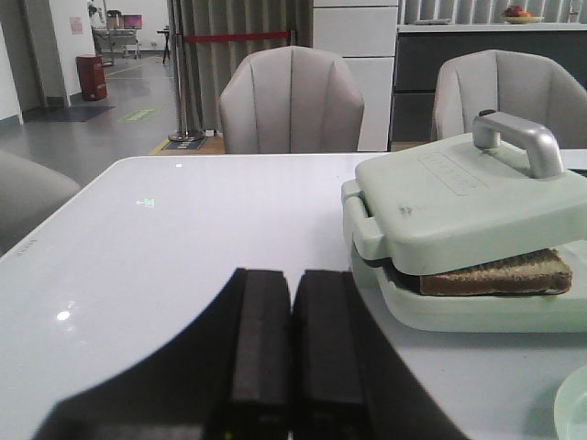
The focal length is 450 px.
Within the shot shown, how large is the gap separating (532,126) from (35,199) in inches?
27.52

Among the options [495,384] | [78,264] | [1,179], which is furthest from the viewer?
[1,179]

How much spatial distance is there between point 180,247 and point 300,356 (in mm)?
496

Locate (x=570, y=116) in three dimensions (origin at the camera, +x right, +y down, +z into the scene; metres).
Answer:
(0.789, -0.236, 1.294)

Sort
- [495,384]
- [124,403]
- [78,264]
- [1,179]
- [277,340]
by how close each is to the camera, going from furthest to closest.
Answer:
[1,179] > [78,264] > [495,384] > [277,340] > [124,403]

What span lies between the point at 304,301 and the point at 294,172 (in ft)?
2.38

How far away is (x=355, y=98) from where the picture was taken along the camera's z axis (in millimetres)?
1492

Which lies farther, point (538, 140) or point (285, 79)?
point (285, 79)

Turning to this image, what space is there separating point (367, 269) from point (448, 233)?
11.3 centimetres

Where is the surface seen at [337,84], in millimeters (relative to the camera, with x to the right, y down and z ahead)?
(146, -391, 1533)

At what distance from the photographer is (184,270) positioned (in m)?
0.51

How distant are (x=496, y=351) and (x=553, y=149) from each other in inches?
6.73

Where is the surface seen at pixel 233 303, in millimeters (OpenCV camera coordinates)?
(-13, 22, 96)

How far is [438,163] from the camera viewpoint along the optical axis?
47.0cm

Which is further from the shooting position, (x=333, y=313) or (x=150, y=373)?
(x=333, y=313)

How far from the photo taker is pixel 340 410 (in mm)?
70

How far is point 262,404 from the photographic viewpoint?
71 mm

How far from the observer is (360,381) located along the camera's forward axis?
7.4 centimetres

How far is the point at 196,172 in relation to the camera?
829 mm

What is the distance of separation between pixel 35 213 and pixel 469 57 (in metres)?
1.20

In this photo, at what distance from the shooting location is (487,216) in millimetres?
342

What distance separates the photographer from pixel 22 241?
58.1 centimetres

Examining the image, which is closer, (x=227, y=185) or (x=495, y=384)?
(x=495, y=384)
